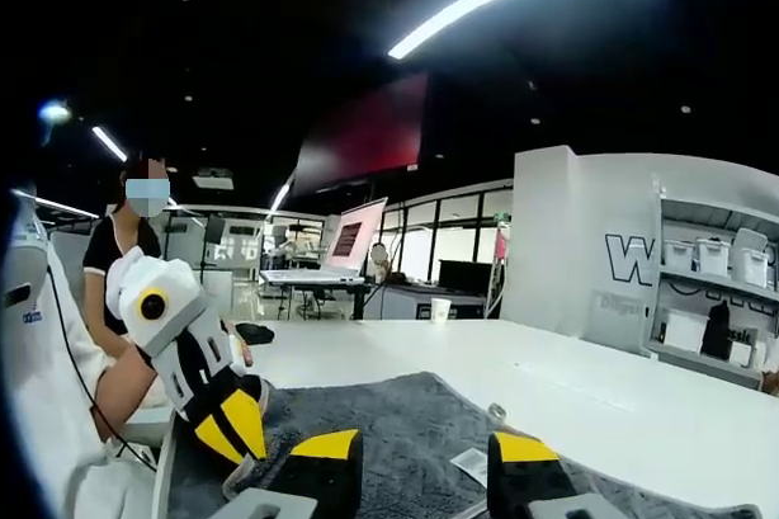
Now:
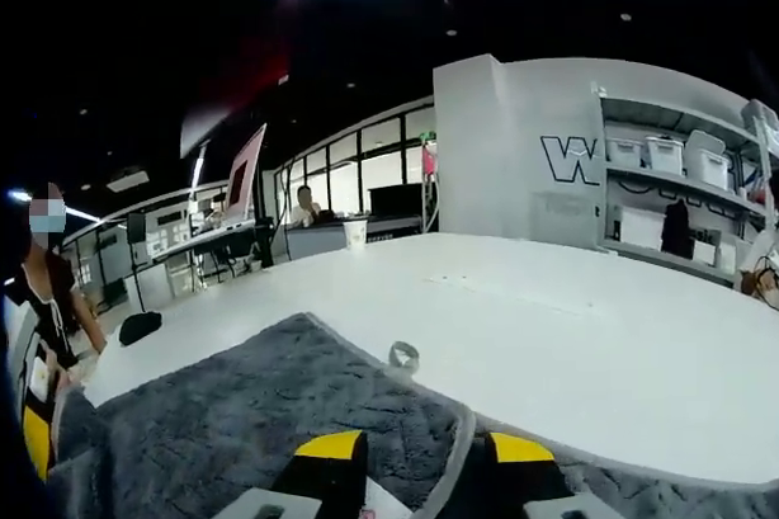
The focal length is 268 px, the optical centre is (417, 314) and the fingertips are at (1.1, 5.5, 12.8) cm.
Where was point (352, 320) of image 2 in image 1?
[457, 384]
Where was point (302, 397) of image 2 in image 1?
[444, 424]
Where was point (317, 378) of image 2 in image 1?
[451, 415]
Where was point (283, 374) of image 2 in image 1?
[426, 409]
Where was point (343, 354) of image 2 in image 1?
[462, 404]
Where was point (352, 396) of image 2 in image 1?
[475, 428]
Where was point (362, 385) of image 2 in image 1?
[479, 423]
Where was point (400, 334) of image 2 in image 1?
[494, 400]
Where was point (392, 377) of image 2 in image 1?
[495, 422]
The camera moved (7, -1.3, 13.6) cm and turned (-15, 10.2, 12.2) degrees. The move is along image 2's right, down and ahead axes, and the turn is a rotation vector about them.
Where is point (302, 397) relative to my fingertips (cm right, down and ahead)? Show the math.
In image 1: (444, 424)
Lens distortion: too large to triangulate
Depth by eye ≈ 15.4 cm
Right of the camera ≈ -7.3 cm
Down from the camera ≈ 5.3 cm
Offset = (right, down, depth) − fingertips = (-7.3, 5.3, 15.4) − (1.1, 5.5, 12.8) = (-8.4, -0.2, 2.6) cm
Between the fingers? no
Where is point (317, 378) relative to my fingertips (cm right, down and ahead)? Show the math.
In image 1: (451, 415)
Lens distortion: too large to triangulate
Depth by eye ≈ 17.4 cm
Right of the camera ≈ -6.9 cm
Down from the camera ≈ 4.5 cm
Offset = (right, down, depth) − fingertips = (-6.9, 4.5, 17.4) − (1.1, 5.5, 12.8) = (-8.0, -1.0, 4.6) cm
Between the fingers? no
